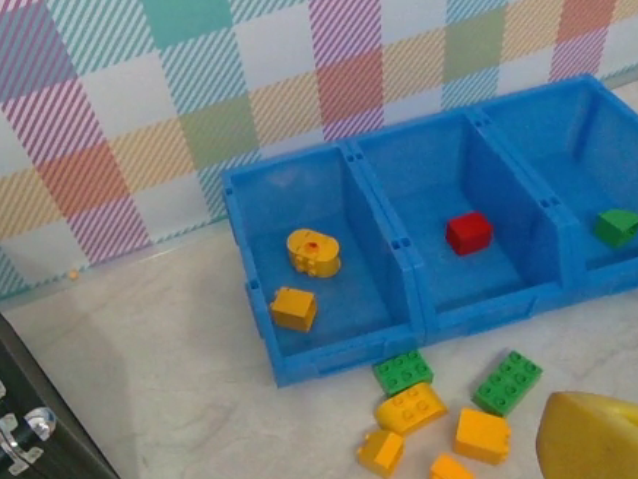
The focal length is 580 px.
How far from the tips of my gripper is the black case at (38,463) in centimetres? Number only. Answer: 35.7
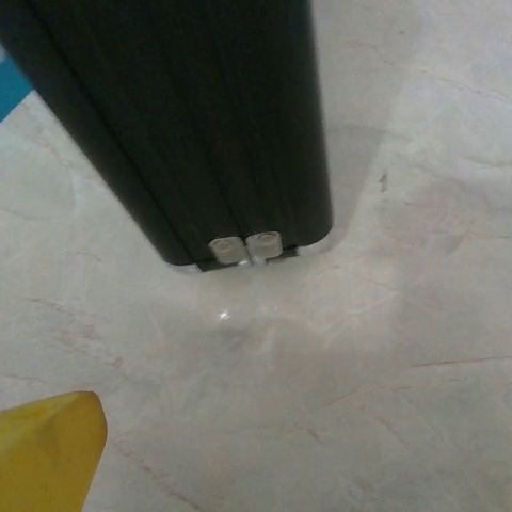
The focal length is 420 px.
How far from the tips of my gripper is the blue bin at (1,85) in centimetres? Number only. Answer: 35.0
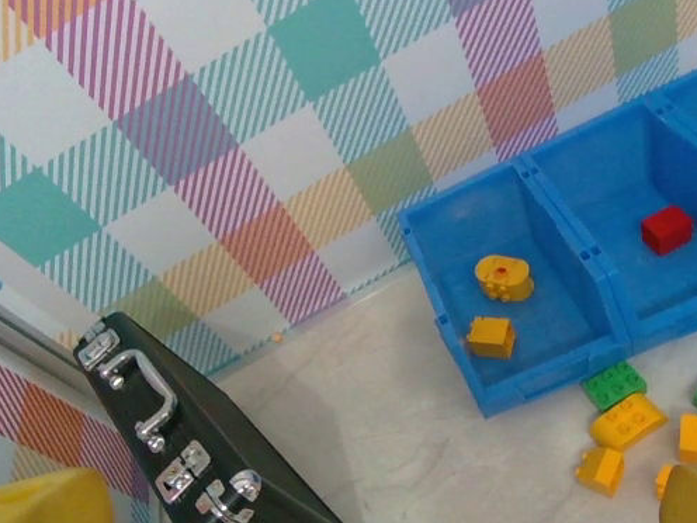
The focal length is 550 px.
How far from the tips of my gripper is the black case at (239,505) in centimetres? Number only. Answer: 31.6
